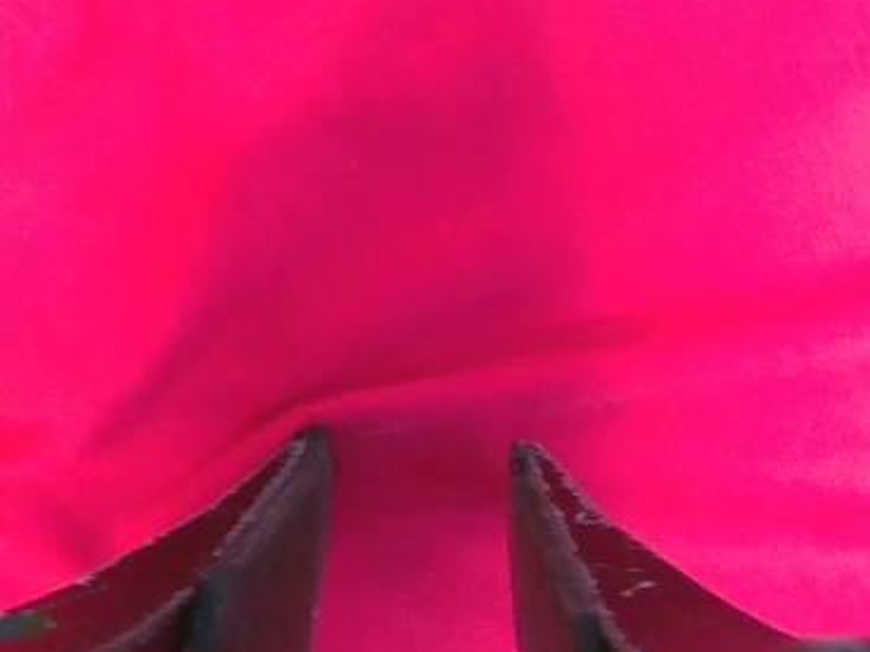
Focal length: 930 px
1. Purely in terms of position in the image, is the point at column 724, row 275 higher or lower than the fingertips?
The point at column 724, row 275 is higher in the image.
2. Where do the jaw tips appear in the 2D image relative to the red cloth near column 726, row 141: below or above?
In the 2D image, the jaw tips are below the red cloth near column 726, row 141.
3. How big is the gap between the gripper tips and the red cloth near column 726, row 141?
Measured at the fingertips, my distance to the red cloth is 0.071 meters.
